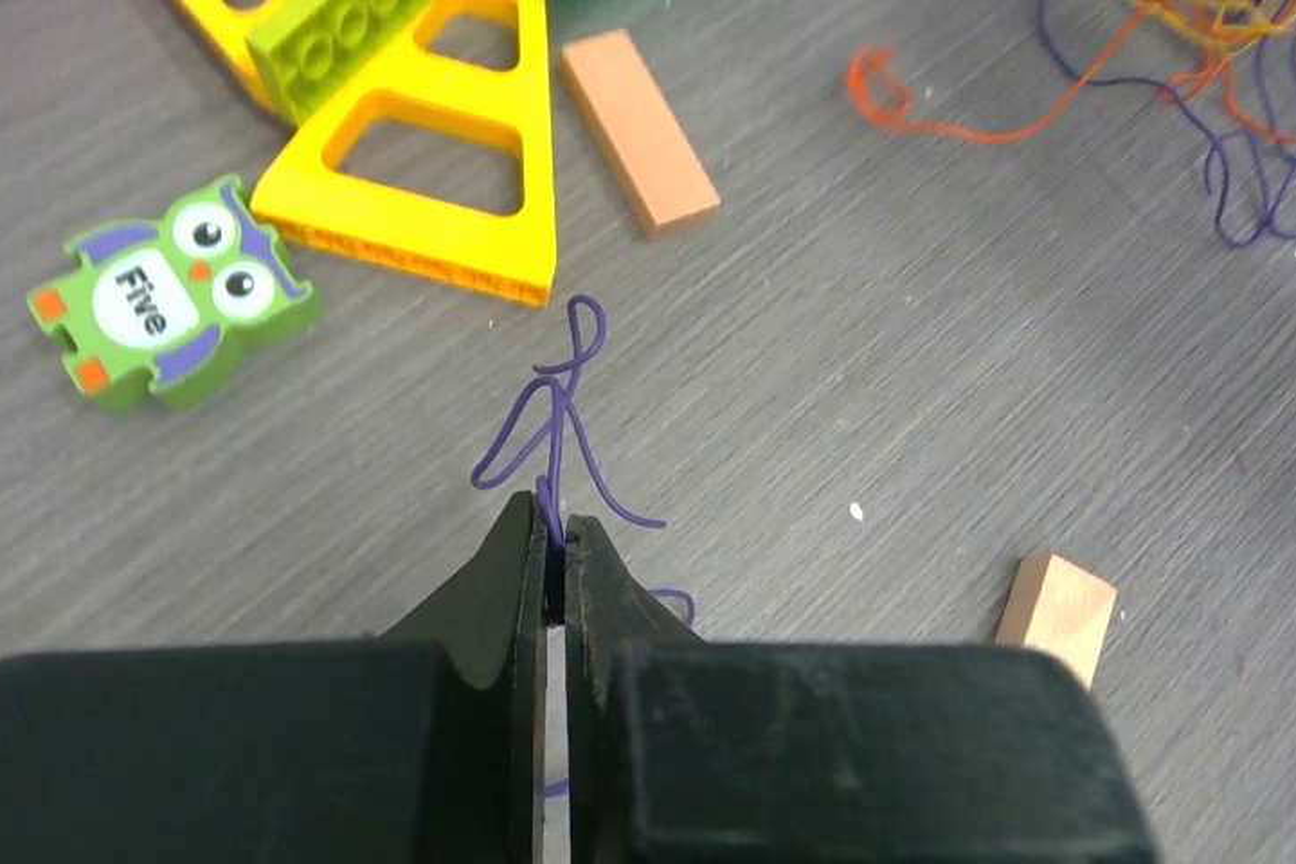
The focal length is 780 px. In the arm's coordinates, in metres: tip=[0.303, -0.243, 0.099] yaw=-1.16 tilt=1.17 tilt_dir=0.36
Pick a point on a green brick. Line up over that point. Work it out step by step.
Green brick: at (317, 40)
Where the gripper would land: (526, 581)
Gap right in the picture ≈ -0.070 m
Gap up in the picture ≈ 0.156 m
Picture right, in the arm's axes = (cos(yaw), sin(yaw)) = (cos(-1.16), sin(-1.16)) = (0.399, -0.917)
Picture up, in the arm's axes = (-sin(yaw), cos(yaw)) = (0.917, 0.399)
Move = gap right · picture right + gap up · picture up = -0.070 · (0.399, -0.917) + 0.156 · (0.917, 0.399) = (0.115, 0.126) m
Target = tip + move = (0.303, -0.243) + (0.115, 0.126) = (0.418, -0.117) m
Distance to move = √(0.115² + 0.126²) = 0.171 m
Already lined up (within 0.02 m)? 0.171 ≥ 0.02, so no
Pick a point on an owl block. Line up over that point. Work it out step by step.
Owl block: at (184, 292)
Where the gripper would land: (526, 581)
Gap right in the picture ≈ -0.102 m
Gap up in the picture ≈ 0.078 m
Picture right, in the arm's axes = (cos(yaw), sin(yaw)) = (cos(-1.16), sin(-1.16)) = (0.399, -0.917)
Picture up, in the arm's axes = (-sin(yaw), cos(yaw)) = (0.917, 0.399)
Move = gap right · picture right + gap up · picture up = -0.102 · (0.399, -0.917) + 0.078 · (0.917, 0.399) = (0.031, 0.125) m
Target = tip + move = (0.303, -0.243) + (0.031, 0.125) = (0.334, -0.118) m
Distance to move = √(0.031² + 0.125²) = 0.129 m
Already lined up (within 0.02 m)? 0.129 ≥ 0.02, so no
